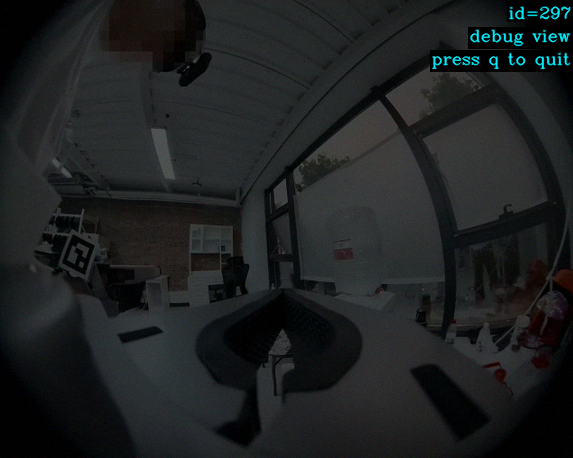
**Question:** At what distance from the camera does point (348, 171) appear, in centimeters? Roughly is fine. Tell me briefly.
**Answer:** Along the camera's viewing axis, point (348, 171) is 130 cm out.

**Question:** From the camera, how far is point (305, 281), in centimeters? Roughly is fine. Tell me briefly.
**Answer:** The distance between the lens and point (305, 281) is 190 cm.

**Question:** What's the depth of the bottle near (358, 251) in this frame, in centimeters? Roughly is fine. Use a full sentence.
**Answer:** The distance between the lens and the bottle near (358, 251) is 60 cm.

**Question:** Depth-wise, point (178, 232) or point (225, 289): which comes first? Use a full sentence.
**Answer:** In the comparison between point (178, 232) and point (225, 289), the closer to the camera is point (225, 289).

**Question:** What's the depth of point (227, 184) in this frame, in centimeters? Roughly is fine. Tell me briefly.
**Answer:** The image puts point (227, 184) at a depth of 307 cm.

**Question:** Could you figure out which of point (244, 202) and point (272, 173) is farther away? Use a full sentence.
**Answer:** Depth comparison of point (244, 202) and point (272, 173): the farther is point (244, 202).

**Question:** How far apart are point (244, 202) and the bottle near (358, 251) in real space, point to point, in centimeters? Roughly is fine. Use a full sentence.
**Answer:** The Euclidean distance from point (244, 202) to the bottle near (358, 251) measures 327 cm.

